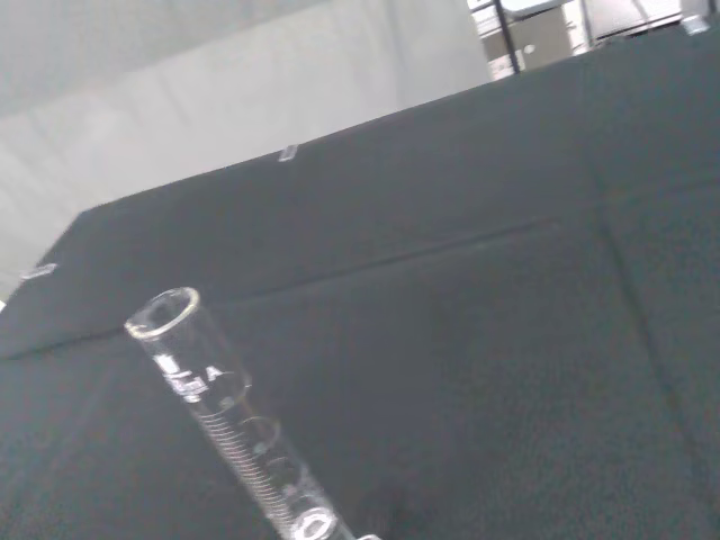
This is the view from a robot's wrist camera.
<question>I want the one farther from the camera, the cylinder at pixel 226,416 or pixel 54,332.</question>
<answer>pixel 54,332</answer>
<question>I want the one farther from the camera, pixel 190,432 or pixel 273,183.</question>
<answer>pixel 273,183</answer>
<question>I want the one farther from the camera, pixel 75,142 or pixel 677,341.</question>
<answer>pixel 75,142</answer>
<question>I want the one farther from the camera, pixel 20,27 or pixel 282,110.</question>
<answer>pixel 282,110</answer>
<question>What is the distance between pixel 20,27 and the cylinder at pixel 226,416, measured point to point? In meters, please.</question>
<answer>1.690</answer>
